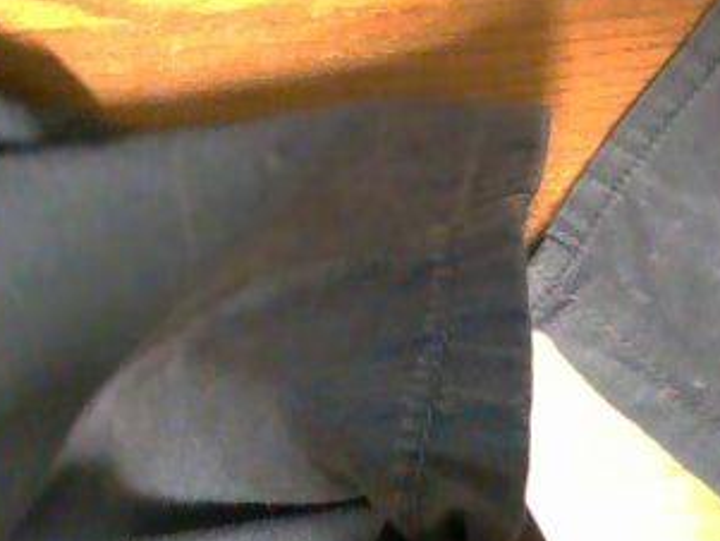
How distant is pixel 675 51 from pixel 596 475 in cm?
13.0

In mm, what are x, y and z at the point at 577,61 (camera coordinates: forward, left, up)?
(221, -64, 62)

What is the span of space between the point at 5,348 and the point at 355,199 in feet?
0.43

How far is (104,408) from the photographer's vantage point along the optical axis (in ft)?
0.88

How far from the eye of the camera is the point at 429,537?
0.08m

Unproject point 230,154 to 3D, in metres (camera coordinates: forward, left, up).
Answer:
(0.249, 0.039, 0.036)

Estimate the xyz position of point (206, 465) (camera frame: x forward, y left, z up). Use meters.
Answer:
(0.255, 0.047, -0.062)

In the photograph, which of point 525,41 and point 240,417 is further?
point 240,417

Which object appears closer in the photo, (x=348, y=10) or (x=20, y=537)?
(x=348, y=10)

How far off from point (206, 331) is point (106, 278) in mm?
41

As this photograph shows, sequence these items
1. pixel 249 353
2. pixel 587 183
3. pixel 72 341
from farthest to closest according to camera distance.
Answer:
1. pixel 72 341
2. pixel 249 353
3. pixel 587 183

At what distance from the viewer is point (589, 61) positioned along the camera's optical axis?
220 mm

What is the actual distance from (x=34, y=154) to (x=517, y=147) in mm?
155

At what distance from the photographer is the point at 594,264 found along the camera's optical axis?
0.737ft

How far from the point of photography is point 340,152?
0.24 m

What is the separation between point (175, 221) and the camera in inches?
10.12

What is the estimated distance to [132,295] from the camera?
26.4cm

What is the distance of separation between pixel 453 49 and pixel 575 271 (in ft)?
0.25

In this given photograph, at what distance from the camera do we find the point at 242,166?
0.816 ft

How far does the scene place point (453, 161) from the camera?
0.23m

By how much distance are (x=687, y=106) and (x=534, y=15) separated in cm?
5.2

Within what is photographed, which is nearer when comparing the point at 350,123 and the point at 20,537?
the point at 350,123

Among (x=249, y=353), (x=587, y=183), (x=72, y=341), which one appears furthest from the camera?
(x=72, y=341)
